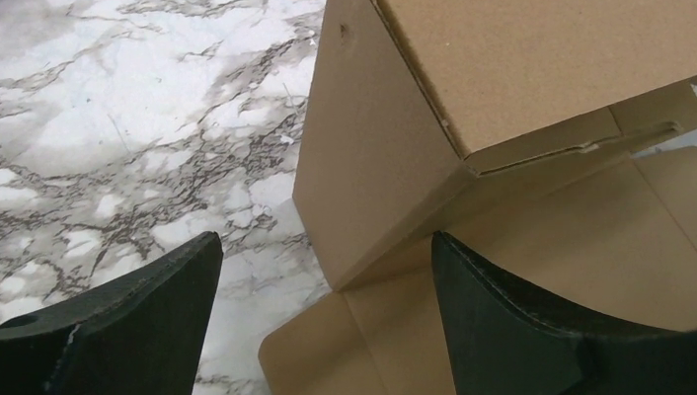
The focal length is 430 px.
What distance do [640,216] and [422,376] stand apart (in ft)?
0.654

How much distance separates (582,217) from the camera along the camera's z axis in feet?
0.968

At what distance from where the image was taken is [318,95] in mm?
146

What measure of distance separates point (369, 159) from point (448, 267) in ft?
0.129

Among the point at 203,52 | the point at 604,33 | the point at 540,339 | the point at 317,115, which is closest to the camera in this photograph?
the point at 540,339

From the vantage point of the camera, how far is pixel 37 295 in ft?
0.710

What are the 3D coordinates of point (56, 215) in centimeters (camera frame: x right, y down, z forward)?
(-16.1, 1.0, 23.3)

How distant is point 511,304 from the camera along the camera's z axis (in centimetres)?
8.5

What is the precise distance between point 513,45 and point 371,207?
0.222ft

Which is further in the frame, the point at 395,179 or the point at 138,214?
the point at 138,214

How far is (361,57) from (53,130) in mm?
230

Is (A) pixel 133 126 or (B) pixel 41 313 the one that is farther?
(A) pixel 133 126

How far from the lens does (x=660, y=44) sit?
9.6 cm

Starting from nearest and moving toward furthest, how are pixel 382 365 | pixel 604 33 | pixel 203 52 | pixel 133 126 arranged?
pixel 604 33
pixel 382 365
pixel 133 126
pixel 203 52

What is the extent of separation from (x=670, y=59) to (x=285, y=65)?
24.7 cm

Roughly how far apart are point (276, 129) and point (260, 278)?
98 mm

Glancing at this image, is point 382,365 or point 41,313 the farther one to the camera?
point 382,365

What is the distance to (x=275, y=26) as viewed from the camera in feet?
1.032

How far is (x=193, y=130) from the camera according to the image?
0.883 ft

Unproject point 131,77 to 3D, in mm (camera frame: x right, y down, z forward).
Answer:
(-141, -78, 275)

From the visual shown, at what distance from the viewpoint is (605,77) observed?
3.55 inches

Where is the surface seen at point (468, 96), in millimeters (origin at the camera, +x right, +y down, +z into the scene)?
(24, -20, 84)

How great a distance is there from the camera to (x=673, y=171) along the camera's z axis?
1.063ft
